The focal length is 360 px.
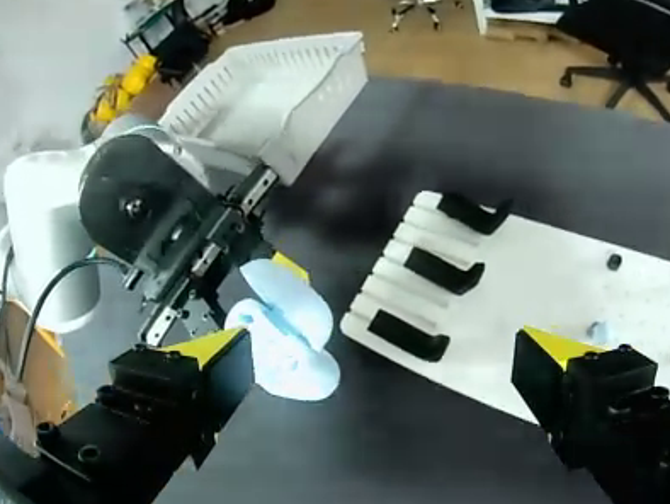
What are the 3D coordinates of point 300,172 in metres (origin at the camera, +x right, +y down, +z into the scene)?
(-0.046, -0.099, 0.451)

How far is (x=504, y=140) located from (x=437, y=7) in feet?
7.422

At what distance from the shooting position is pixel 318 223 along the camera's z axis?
39.5cm

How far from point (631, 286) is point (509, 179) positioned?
16.1 centimetres

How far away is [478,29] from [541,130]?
184.2cm

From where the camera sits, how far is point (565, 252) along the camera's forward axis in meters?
0.255

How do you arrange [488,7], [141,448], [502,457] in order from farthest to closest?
[488,7], [502,457], [141,448]

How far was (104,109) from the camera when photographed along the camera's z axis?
2.241m

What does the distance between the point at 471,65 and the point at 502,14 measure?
0.375 m

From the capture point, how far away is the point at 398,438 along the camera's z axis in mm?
253

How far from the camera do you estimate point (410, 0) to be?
2.076 meters

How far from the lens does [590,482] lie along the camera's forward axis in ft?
0.557

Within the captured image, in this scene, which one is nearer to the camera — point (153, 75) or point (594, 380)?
point (594, 380)

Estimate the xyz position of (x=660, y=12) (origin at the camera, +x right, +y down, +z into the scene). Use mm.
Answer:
(1237, -909, 716)

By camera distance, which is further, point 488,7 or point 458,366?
point 488,7

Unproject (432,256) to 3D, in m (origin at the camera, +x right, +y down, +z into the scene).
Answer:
(0.079, 0.004, 0.286)

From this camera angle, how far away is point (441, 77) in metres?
1.566

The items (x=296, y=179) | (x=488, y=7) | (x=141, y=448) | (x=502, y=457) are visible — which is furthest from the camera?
(x=488, y=7)

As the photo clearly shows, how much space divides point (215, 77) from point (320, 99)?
315 mm

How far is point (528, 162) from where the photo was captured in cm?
31.8

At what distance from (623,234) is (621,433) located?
0.909ft

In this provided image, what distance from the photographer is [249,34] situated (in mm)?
2973
